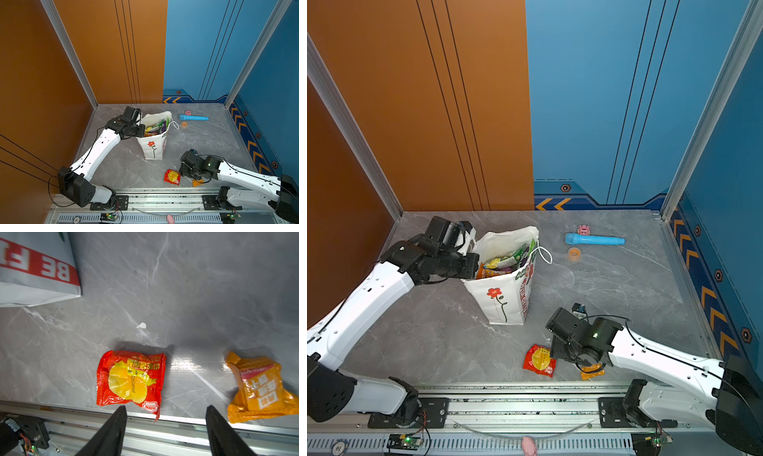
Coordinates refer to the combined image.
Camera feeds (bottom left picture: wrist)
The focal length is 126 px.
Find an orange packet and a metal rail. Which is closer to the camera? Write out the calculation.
Orange packet: pixel (260, 389), depth ≈ 11.2 cm
Metal rail: pixel (184, 433), depth ≈ 17.9 cm
Compare the depths: 11.2 < 17.9
Closer: orange packet
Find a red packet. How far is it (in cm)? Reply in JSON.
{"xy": [130, 379], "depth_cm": 15.2}
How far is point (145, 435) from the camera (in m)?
0.20
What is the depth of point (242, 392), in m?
0.12
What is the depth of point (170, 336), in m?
0.15
